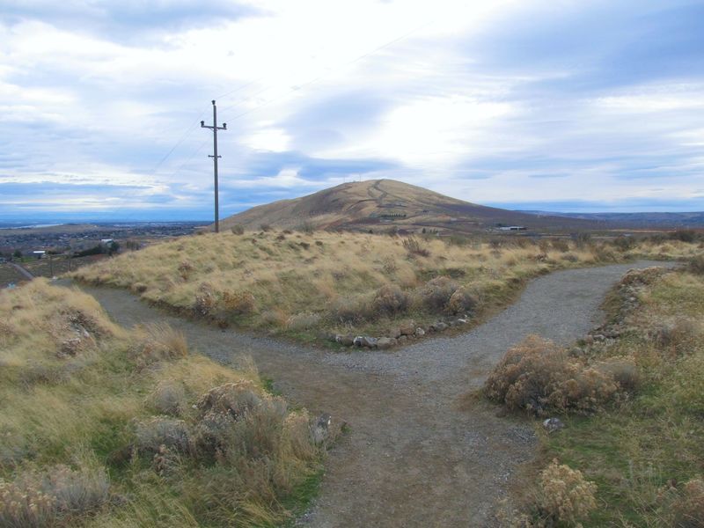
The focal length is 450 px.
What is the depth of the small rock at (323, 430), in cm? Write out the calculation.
Endpoints: (321, 413), (321, 444)
Real span ≈ 35.2 cm
Apparent span = 444 − 413 = 31 px
Distance = focal length × real span ÷ apparent span = 450 × 35.2 ÷ 31 = 511.0 cm
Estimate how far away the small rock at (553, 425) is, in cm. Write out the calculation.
Endpoints: (542, 424), (564, 424)
Real span ≈ 24.8 cm
Apparent span = 564 − 542 = 22 px
Distance = focal length × real span ÷ apparent span = 450 × 24.8 ÷ 22 = 507.3 cm
